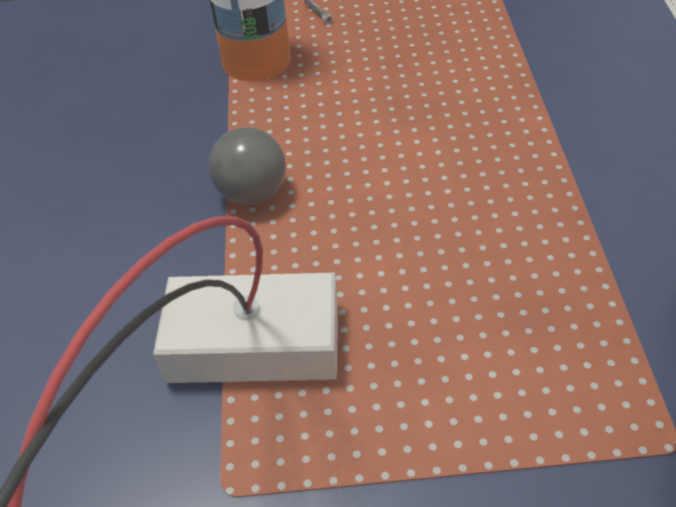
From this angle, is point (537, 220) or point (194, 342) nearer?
point (194, 342)

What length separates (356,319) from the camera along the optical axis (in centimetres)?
49.2

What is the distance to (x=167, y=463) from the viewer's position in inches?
17.19

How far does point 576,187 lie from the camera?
55.9 centimetres

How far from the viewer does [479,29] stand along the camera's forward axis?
694 mm

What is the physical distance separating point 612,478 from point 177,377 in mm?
250

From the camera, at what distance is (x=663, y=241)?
523mm

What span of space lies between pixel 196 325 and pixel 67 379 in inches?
3.67

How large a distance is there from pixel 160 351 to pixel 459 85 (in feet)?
1.12

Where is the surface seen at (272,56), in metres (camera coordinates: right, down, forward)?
(-0.054, -0.164, 0.649)

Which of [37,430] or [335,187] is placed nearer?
[37,430]

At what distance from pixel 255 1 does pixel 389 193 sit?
18.8 cm

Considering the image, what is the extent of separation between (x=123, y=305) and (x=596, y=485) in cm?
30.8

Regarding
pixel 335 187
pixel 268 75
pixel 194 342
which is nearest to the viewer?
pixel 194 342

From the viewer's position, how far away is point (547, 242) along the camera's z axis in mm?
526

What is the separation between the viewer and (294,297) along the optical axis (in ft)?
1.52

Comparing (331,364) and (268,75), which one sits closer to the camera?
(331,364)

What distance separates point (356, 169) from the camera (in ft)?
1.91

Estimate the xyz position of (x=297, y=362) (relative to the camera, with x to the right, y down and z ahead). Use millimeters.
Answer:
(-24, 63, 449)

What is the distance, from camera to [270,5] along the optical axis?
0.62 meters

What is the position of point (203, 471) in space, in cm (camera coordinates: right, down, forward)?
(-7.5, 12.0, 43.2)

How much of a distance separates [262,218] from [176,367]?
142mm

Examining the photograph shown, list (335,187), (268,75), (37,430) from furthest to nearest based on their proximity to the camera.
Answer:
1. (268,75)
2. (335,187)
3. (37,430)
